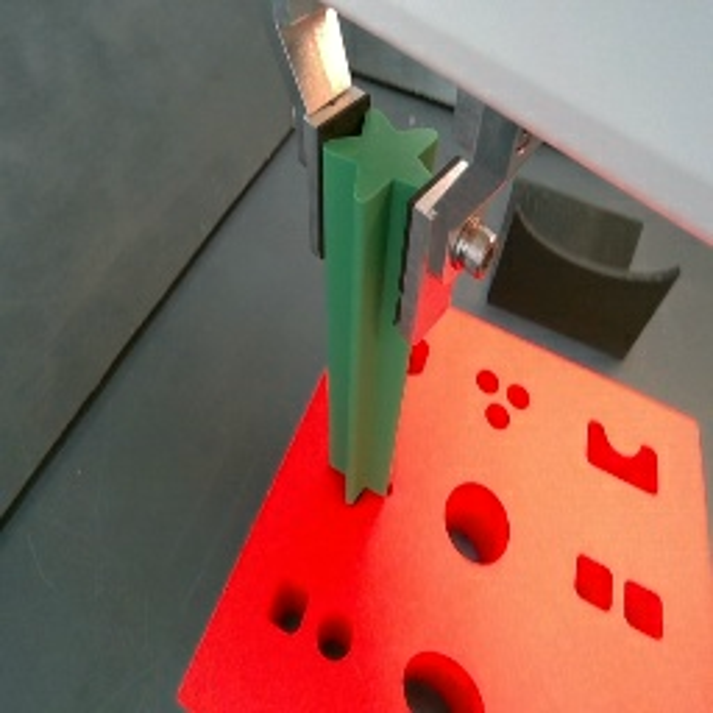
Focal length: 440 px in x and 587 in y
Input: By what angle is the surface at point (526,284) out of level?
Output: about 89°
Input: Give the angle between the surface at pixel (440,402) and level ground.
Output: about 0°
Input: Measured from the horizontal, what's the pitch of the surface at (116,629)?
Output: about 0°
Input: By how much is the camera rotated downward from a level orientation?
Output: about 51°
